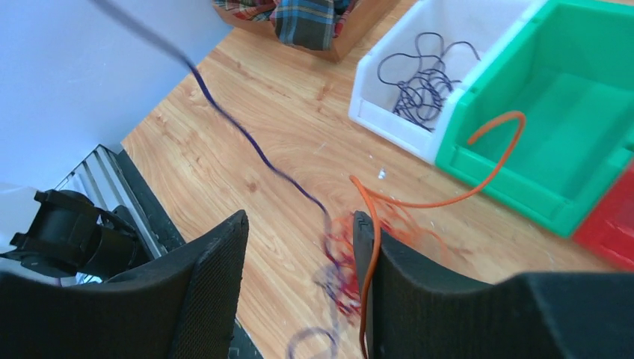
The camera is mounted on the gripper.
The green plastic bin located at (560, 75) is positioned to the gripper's right.
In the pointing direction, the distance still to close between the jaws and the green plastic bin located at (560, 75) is 8.5 inches.
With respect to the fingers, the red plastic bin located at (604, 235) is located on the right.
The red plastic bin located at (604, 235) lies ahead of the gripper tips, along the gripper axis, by 1.3 inches.
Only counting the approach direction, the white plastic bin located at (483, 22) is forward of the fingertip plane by 11.1 inches.
